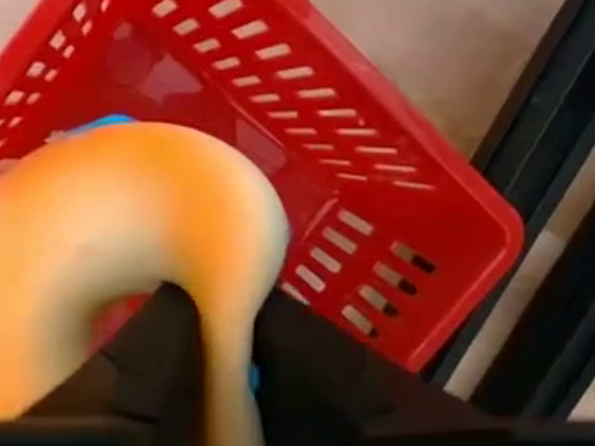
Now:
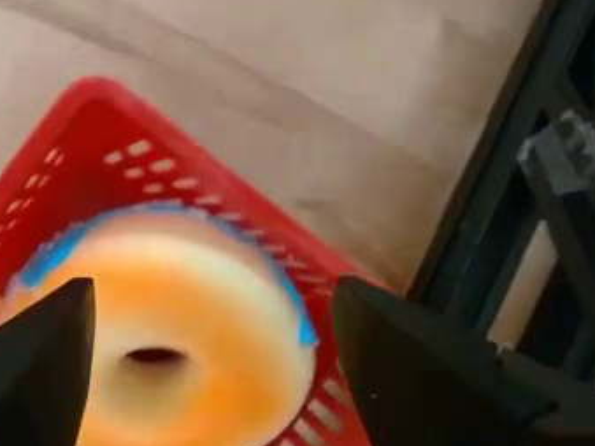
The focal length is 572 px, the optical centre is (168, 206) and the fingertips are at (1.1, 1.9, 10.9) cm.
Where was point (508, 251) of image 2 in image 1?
[580, 134]
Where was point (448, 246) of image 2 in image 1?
[513, 126]
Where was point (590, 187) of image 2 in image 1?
out of view
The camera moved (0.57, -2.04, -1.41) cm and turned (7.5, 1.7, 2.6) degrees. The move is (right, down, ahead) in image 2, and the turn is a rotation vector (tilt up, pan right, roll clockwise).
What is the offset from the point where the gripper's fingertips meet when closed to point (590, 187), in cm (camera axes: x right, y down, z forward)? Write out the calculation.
Match in image 1: out of view, so can't triangulate
Depth by eye: about 15.7 cm
Right of the camera: about 11.8 cm
Down from the camera: about -0.5 cm
Offset = (right, down, depth) - fingertips = (11.8, -0.5, 15.7) - (1.1, 1.9, 10.9) = (10.7, -2.4, 4.8) cm
Between the fingers? no
